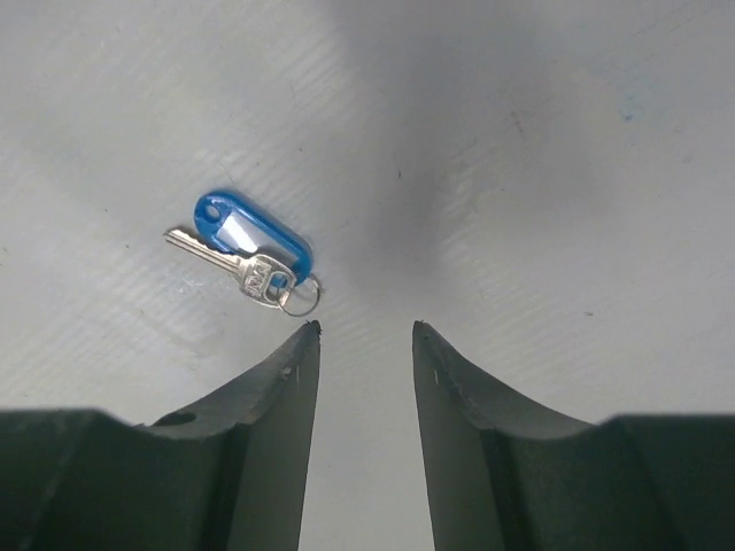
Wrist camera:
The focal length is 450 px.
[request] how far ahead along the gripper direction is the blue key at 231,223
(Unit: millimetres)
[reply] 43
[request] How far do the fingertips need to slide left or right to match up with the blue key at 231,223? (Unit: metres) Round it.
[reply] left by 0.05
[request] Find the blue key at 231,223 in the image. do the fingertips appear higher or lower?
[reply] lower
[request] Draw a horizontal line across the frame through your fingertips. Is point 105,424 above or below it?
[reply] below
